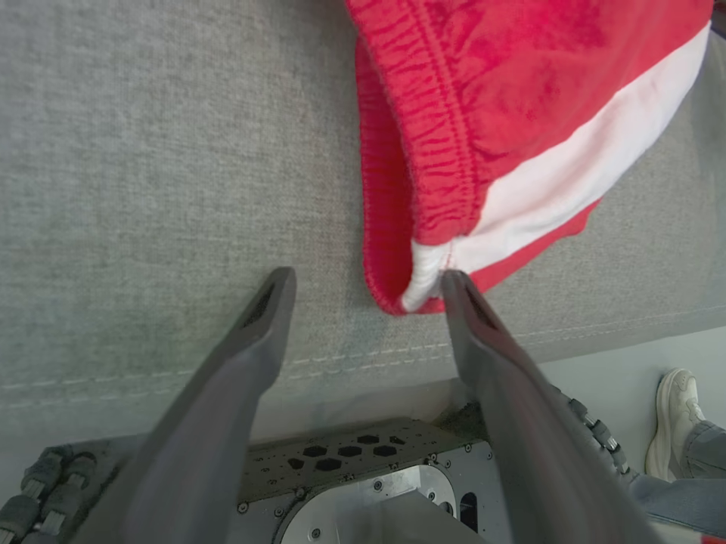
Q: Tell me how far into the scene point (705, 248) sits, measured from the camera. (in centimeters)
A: Approx. 23.0 centimeters.
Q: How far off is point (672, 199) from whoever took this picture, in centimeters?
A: Approx. 20.3 centimeters.
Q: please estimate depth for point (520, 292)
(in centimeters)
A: Approx. 15.3 centimeters.
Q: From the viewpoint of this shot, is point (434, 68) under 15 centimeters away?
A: Yes.
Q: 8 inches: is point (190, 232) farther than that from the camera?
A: No.
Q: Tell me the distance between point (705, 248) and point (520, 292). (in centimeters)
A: Approx. 17.1 centimeters.
